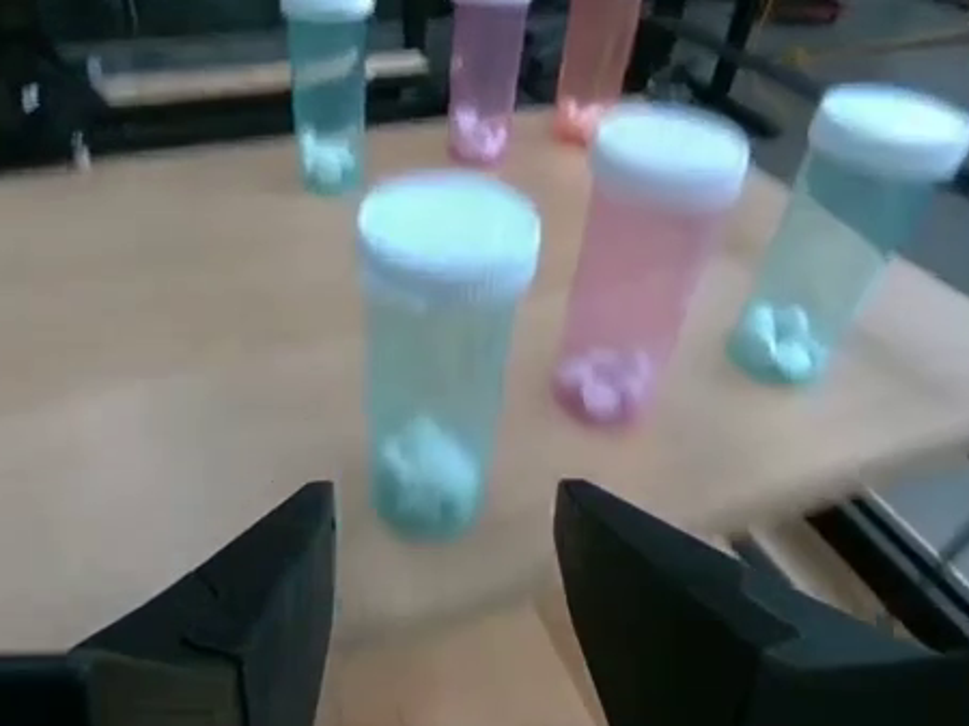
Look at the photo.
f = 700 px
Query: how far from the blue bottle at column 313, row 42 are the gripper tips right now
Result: 16 cm
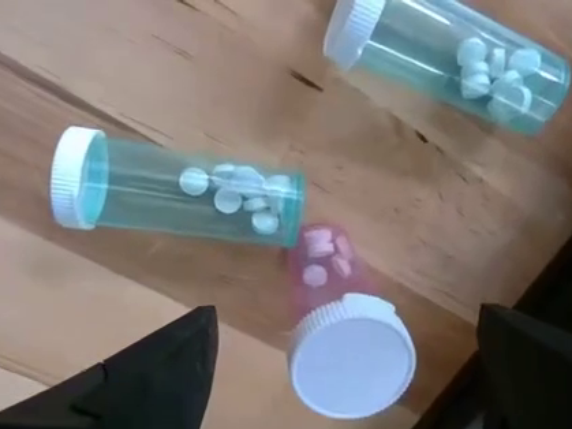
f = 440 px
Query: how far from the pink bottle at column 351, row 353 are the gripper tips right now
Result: 2 cm
